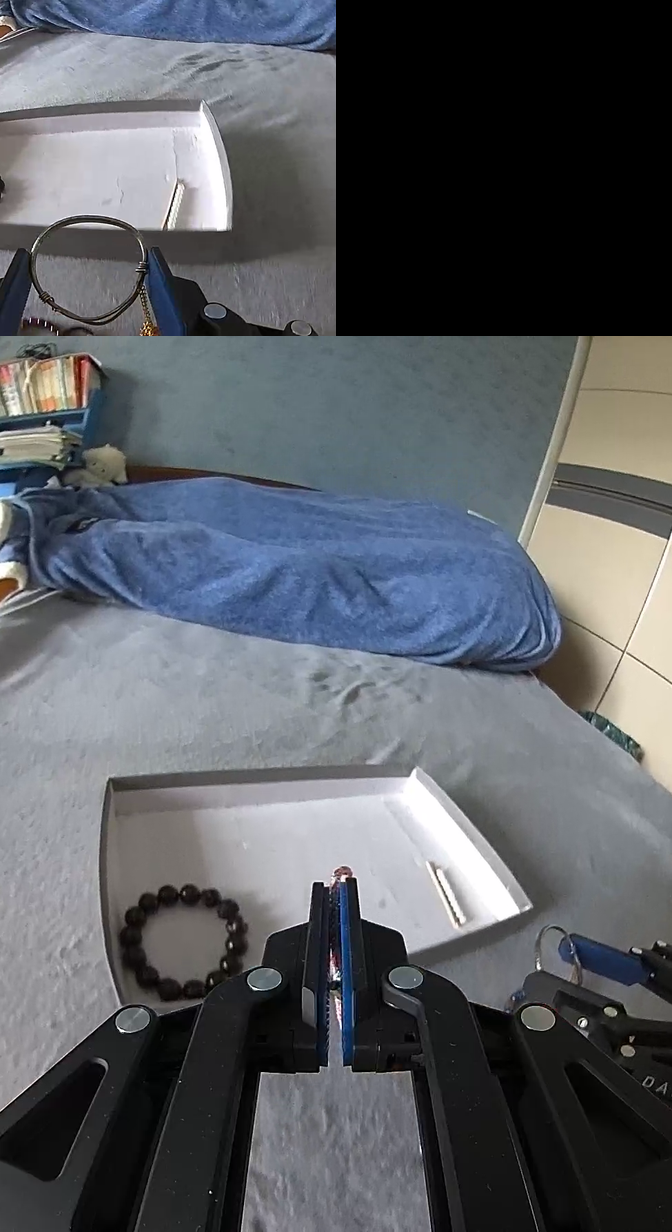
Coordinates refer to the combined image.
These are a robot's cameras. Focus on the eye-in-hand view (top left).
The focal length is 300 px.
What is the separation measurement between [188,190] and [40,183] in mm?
144

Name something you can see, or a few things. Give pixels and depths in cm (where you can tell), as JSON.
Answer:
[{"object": "bed", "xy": [330, 176], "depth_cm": 28.8}, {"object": "silver wire bangle", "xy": [89, 268]}]

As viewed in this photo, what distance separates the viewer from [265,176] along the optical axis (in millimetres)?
287

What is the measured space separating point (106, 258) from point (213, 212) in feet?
0.308

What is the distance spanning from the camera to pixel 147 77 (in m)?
0.487

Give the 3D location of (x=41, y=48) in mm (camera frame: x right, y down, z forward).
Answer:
(-331, -338, 722)

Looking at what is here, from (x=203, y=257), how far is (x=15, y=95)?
1.433 ft

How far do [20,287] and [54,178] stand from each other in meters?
0.204

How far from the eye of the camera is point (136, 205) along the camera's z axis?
0.251 meters

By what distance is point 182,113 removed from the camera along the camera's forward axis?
339 mm

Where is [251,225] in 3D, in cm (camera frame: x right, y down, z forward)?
(7.1, 4.5, 23.6)

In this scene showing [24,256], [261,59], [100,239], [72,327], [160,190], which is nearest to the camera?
[24,256]

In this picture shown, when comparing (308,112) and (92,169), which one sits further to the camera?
(308,112)

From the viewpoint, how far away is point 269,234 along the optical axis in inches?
9.05

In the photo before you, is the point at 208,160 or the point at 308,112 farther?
the point at 308,112

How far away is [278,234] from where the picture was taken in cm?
22.9

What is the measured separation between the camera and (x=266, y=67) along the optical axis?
0.550 metres

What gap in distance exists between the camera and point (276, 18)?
2.341 feet
